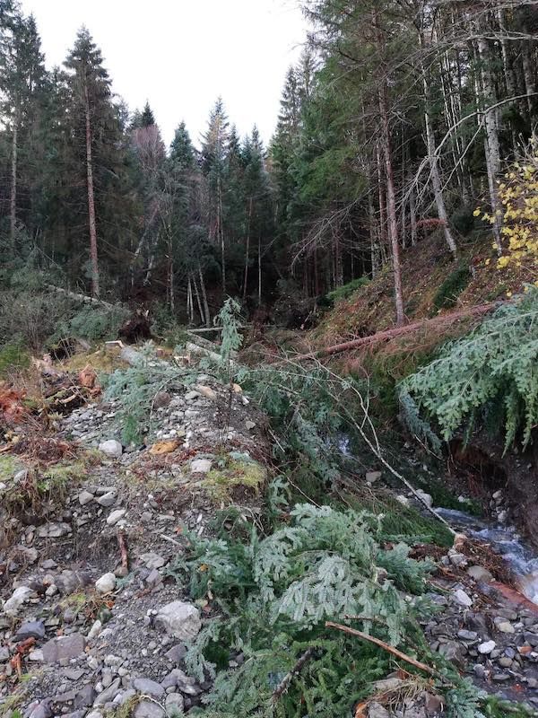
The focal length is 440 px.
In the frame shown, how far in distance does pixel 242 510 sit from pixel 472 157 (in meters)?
13.4

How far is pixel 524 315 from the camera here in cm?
404

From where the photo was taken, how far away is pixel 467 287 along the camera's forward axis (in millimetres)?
9062

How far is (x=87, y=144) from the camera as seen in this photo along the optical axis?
14062 mm

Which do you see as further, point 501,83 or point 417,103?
point 501,83

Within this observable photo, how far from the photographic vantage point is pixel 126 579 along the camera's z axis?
2.81 meters

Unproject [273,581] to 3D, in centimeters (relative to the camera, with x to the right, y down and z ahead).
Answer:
(2, 131, 258)

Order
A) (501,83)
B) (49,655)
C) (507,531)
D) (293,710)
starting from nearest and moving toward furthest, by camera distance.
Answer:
(293,710) → (49,655) → (507,531) → (501,83)

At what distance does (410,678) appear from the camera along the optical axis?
1983mm

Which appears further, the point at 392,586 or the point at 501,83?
the point at 501,83

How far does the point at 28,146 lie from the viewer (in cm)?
1944

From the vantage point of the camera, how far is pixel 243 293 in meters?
26.9

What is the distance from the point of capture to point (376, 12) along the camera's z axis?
749 cm

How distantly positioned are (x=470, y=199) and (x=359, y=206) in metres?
4.02

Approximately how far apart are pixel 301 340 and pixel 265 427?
16.0ft

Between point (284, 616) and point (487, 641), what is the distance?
1.59 m

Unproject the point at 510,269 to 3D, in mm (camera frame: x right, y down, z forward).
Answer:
(4590, -1695, 8328)

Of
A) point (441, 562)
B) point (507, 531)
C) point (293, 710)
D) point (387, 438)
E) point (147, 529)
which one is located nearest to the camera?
point (293, 710)

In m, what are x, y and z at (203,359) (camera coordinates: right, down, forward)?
(-0.73, 0.01, 4.91)

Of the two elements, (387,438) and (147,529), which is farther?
(387,438)

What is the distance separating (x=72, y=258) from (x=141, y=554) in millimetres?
14487

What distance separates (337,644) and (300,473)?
2.18 m

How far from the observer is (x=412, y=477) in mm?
5520
